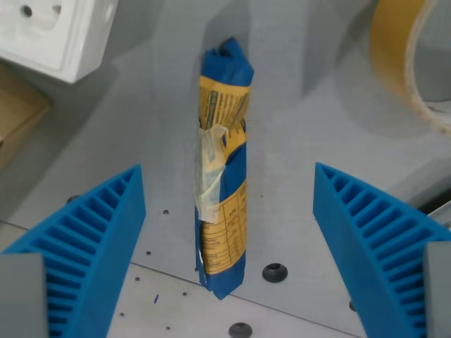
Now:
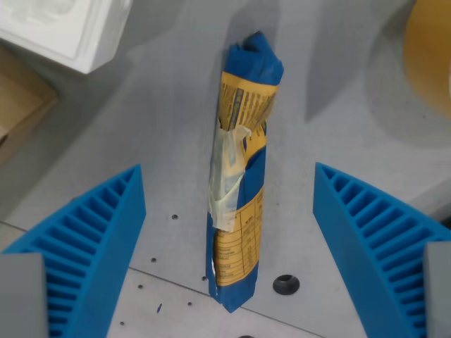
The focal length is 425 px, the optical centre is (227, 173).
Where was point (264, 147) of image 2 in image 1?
[244, 143]
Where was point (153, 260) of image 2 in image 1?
[148, 253]
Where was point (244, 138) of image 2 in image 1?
[223, 136]
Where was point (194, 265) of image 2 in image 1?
[187, 257]
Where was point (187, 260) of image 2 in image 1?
[179, 253]
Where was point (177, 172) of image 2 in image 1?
[166, 170]
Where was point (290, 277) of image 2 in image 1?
[279, 265]
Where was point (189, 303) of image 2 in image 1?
[184, 293]
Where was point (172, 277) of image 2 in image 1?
[166, 269]
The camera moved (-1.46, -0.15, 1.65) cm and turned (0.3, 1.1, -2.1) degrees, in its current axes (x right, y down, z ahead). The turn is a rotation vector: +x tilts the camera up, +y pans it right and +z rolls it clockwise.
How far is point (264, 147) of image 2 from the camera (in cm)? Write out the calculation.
Same point in image 1: (244, 143)
Lens distortion: small
Corrected for the turn = (244, 143) rotated by (-0.3, -1.1, 2.1) degrees = (237, 146)
Parallax in x = 237 - 264 = -27 px
Pixels from centre = 237 - 227 = 10 px
Depth = (focal length * move right - pixels from centre * move ahead) / parallax = (425 * (-1.46) - 10 * 1.65) / (-27) = (-620.5 - 16.5) / (-27) = -637 / (-27) = 23.6 cm
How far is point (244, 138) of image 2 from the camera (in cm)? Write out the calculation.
Same point in image 1: (223, 136)
Lens distortion: small
Corrected for the turn = (223, 136) rotated by (-0.3, -1.1, 2.1) degrees = (216, 138)
Parallax in x = 216 - 244 = -28 px
Pixels from centre = 216 - 227 = -11 px
Depth = (focal length * move right - pixels from centre * move ahead) / parallax = (425 * (-1.46) - (-11) * 1.65) / (-28) = (-620.5 - (-18.15)) / (-28) = -602.35 / (-28) = 21.5 cm
